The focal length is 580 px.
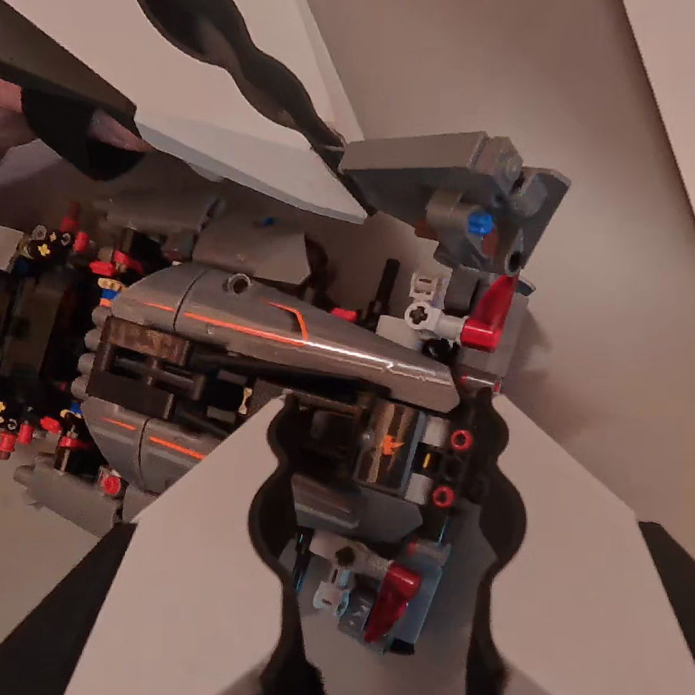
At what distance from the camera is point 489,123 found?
0.713 ft

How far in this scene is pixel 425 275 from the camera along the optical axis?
0.153 metres

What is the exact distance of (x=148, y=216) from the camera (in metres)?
0.218

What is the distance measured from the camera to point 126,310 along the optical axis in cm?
18.4

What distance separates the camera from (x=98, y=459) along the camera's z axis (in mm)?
215

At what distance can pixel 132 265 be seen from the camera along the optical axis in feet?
0.735

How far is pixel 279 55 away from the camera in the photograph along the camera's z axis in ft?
0.567

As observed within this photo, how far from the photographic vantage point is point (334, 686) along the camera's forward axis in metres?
0.189

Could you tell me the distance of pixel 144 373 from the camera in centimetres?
18.0
